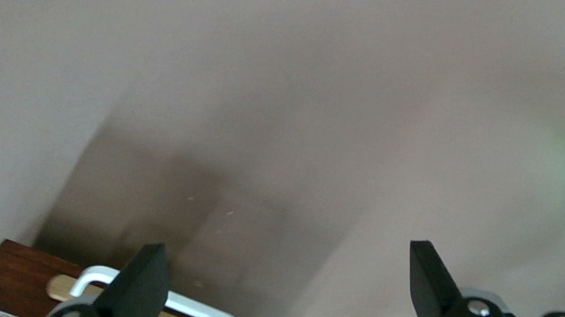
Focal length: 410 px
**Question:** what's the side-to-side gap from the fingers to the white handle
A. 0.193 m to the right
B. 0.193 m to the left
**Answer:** B

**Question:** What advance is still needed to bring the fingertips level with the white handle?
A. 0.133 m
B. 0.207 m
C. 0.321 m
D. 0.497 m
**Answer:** B

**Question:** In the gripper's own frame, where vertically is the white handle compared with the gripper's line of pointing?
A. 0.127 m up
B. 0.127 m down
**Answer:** B

